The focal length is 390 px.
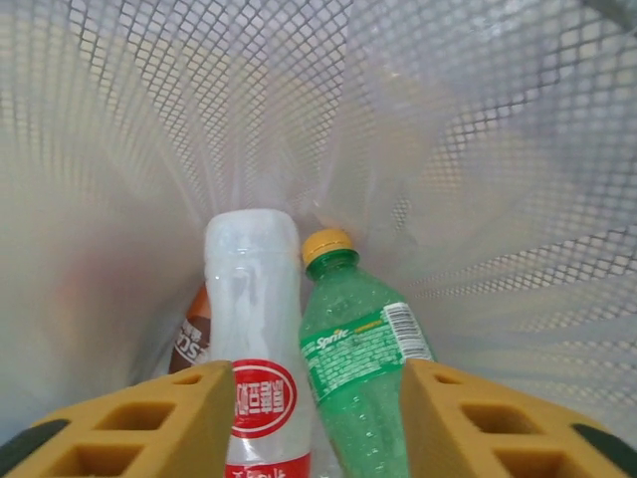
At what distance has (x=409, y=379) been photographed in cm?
8.6

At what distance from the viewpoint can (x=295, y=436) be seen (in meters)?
0.193

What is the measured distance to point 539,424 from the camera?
2.47 inches

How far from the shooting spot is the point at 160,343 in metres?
0.299

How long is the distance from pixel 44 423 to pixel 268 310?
13.2 cm

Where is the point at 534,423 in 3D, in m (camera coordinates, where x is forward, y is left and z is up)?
(0.064, -0.036, -0.031)

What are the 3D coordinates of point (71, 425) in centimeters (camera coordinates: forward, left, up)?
(6.3, 3.9, -3.0)

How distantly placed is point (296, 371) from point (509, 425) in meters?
0.139

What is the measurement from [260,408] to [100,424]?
0.439ft

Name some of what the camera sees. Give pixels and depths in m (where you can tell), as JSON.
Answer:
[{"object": "red-labelled white bottle", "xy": [254, 319], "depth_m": 0.191}, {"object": "green Sprite bottle", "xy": [363, 368]}, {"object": "bin", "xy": [448, 119]}]

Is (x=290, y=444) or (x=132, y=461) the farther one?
(x=290, y=444)

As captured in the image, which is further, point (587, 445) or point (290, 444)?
point (290, 444)

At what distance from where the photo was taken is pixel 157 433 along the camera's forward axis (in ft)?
0.200

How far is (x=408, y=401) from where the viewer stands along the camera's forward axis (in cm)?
8.7

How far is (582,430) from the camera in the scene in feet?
0.200

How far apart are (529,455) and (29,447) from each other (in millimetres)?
74

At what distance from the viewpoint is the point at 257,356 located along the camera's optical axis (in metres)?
0.190

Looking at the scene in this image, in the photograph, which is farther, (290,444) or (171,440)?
(290,444)
